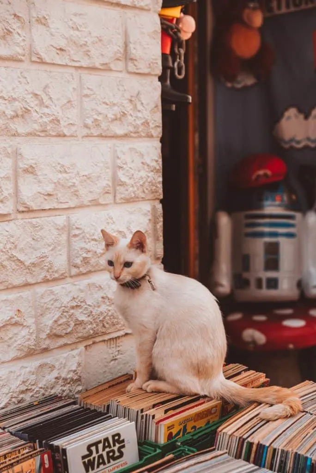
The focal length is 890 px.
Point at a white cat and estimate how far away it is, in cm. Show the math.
Position in the image: (178, 330)
Endpoints: (101, 231), (265, 418)
Size in pixels = sqrt((265 - 101)^2 + (418 - 231)^2) = 249 px
True size: about 53.7 cm
Distance from the camera = focal length * true size / size in pixels = 890 * 53.7 / 249 = 191.9 cm
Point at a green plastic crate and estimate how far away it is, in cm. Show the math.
Position in the image: (193, 438)
Endpoints: (142, 444), (237, 411)
Size in pixels = sqrt((237 - 142)^2 + (444 - 411)^2) = 101 px
True size: about 20.9 cm
Distance from the camera = focal length * true size / size in pixels = 890 * 20.9 / 101 = 184.2 cm
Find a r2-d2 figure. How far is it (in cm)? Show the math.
Position in the image: (260, 235)
Endpoints: (256, 300), (265, 154)
Size in pixels = sqrt((265 - 256)^2 + (300 - 154)^2) = 146 px
True size: about 50.2 cm
Distance from the camera = focal length * true size / size in pixels = 890 * 50.2 / 146 = 306.0 cm
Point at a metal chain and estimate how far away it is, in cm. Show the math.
Position in the image: (176, 46)
Endpoints: (169, 21), (183, 77)
Size in pixels = sqrt((183 - 169)^2 + (77 - 21)^2) = 58 px
True size: about 14.5 cm
Distance from the camera = focal length * true size / size in pixels = 890 * 14.5 / 58 = 222.5 cm
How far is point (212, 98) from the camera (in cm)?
313.4
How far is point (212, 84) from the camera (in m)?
3.134
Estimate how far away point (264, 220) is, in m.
3.022
